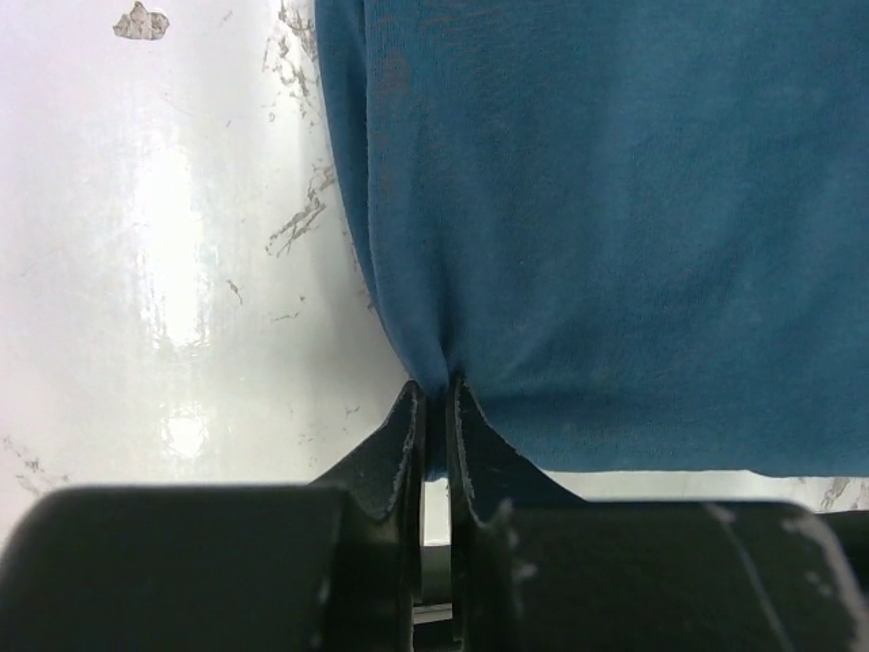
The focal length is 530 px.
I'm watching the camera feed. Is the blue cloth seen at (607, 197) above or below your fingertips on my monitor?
above

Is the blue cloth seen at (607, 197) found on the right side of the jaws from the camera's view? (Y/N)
Y

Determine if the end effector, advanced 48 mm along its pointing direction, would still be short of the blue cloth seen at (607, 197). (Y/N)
N

